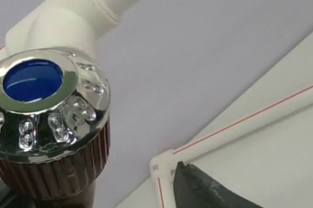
### How far is the reddish-brown faucet located at (59, 180) from my fingertips (cm)? Number only.
5.1

